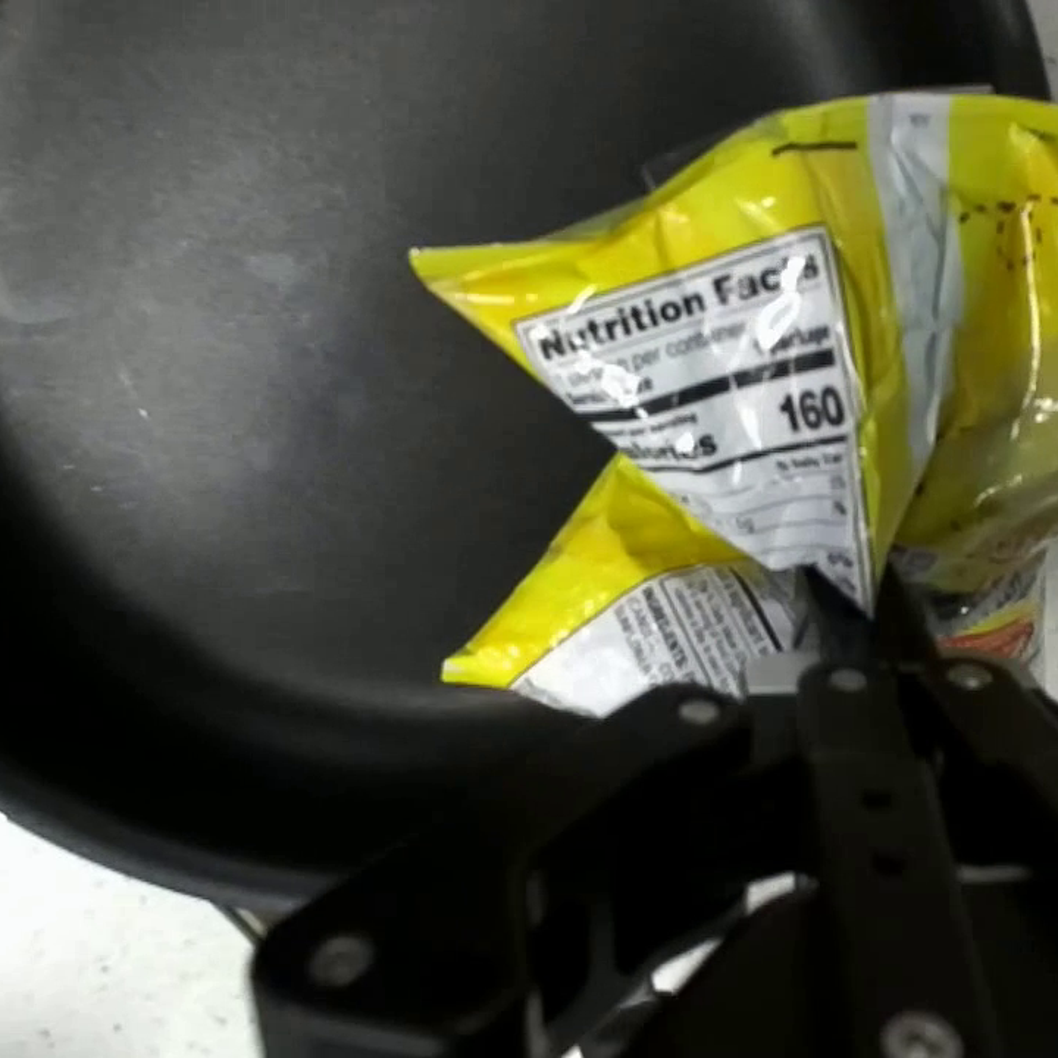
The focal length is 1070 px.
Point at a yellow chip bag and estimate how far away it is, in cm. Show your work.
Position in the image: (863, 353)
Edge pixels: (859, 98), (925, 587)
Apparent span = √((925 − 859)² + (587 − 98)²) = 493 px
True span ≈ 7.0 cm
Depth = focal length × true span ÷ apparent span = 1070 × 7.0 ÷ 493 = 15.2 cm
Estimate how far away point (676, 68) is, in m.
0.252
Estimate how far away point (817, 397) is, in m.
0.144
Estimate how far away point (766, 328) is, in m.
0.142
